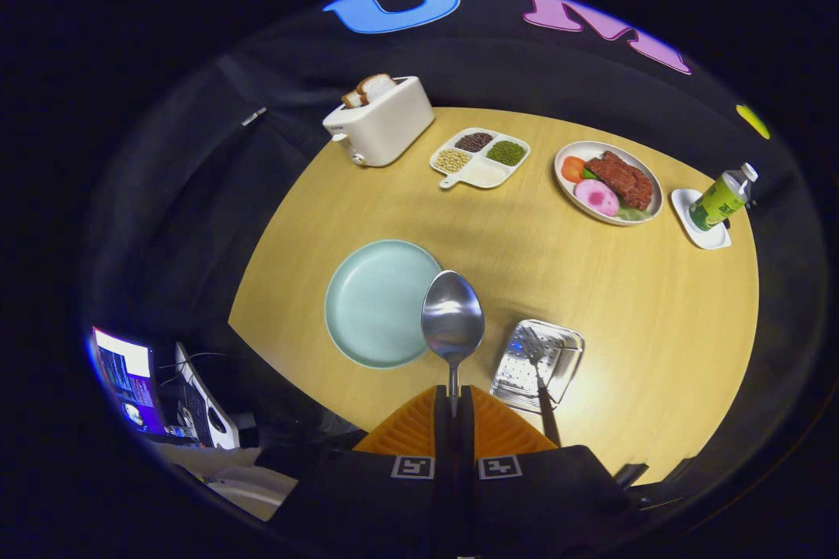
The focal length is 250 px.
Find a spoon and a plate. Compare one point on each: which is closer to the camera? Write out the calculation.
Spoon: at (452, 321), depth ≈ 15.0 cm
Plate: at (383, 278), depth ≈ 37.9 cm
Comparison: 15.0 < 37.9
Answer: spoon
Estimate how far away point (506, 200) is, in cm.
38.9
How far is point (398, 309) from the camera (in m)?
0.362
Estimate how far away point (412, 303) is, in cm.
36.0
